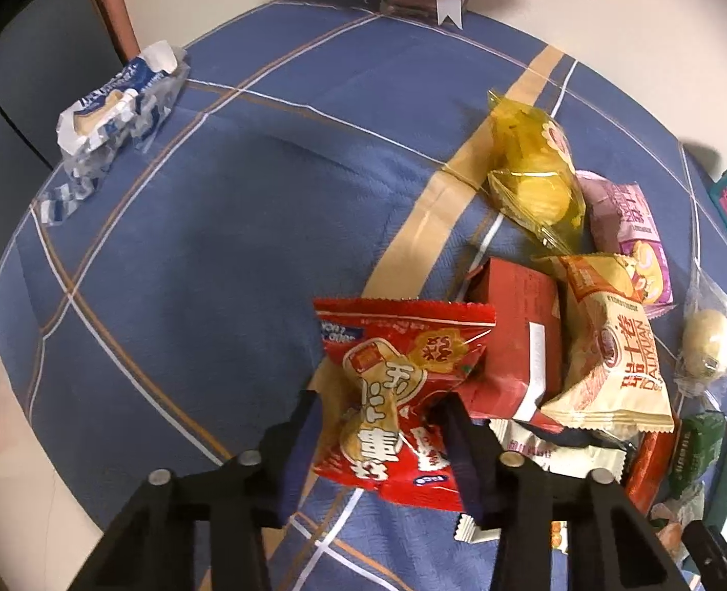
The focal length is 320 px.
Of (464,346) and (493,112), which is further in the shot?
(493,112)

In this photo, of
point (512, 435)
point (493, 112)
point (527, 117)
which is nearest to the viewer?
point (512, 435)

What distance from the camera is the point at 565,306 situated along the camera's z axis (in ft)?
0.422

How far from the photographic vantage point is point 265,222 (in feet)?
0.557

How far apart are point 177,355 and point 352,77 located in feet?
0.800

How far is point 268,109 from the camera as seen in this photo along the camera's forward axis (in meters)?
0.206

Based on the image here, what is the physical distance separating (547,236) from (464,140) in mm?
93

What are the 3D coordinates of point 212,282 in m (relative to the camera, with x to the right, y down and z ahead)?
(-0.082, -0.008, 0.158)

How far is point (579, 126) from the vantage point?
0.691 ft

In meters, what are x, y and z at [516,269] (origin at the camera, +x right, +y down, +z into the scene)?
(0.073, -0.013, 0.138)

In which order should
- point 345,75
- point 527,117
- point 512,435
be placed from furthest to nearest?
1. point 345,75
2. point 527,117
3. point 512,435

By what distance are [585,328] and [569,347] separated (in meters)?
0.013

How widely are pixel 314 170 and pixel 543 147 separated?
0.436 feet

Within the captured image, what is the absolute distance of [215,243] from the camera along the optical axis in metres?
0.166

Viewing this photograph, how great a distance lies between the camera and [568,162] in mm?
131

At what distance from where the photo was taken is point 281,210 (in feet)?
0.564

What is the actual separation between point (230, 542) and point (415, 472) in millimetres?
72

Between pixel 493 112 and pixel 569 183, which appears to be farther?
pixel 493 112

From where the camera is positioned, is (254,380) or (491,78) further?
(491,78)

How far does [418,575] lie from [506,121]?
0.839 feet

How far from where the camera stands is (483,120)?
202 millimetres

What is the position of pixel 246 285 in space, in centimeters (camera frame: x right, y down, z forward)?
(-6.1, -0.6, 15.7)

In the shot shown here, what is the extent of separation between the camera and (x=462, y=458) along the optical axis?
7.8 centimetres
